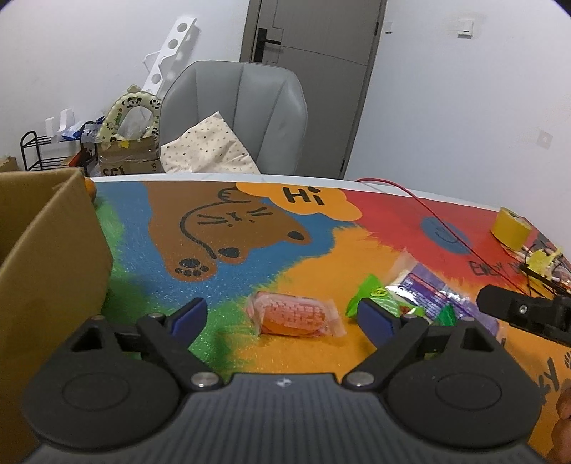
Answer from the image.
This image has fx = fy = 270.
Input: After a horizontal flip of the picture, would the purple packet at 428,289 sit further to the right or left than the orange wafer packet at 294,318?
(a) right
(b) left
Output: (b)
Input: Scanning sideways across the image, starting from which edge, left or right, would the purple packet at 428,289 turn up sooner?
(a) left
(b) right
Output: (b)
